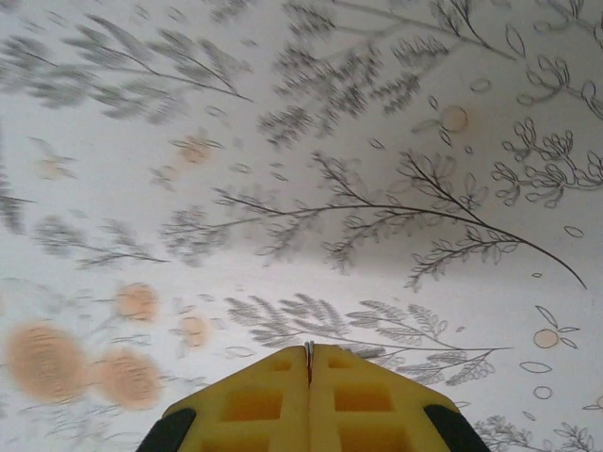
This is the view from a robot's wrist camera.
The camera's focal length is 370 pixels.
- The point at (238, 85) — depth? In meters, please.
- 0.135 meters
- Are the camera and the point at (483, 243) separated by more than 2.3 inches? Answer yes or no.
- yes
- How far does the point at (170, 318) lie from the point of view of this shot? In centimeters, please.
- 15.6 centimeters
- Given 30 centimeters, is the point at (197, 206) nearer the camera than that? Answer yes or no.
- yes
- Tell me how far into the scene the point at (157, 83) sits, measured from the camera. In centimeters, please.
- 13.9 centimeters
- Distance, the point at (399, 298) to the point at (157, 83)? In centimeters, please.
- 12.4 centimeters
